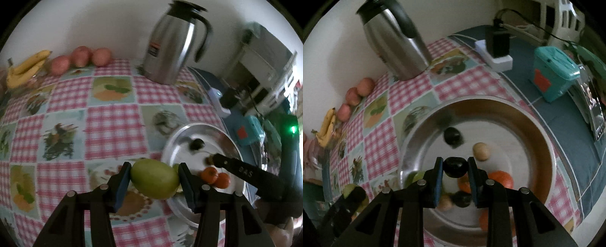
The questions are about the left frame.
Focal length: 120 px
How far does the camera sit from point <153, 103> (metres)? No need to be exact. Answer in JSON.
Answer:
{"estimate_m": 0.28}
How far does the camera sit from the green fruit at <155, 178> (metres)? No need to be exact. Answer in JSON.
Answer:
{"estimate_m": 0.09}
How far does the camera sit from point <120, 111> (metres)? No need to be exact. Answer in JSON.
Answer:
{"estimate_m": 0.25}
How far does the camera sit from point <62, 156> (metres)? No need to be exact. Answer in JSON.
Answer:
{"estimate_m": 0.17}
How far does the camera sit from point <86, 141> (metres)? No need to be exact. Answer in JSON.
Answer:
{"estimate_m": 0.20}
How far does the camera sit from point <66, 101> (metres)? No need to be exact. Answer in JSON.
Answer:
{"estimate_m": 0.22}
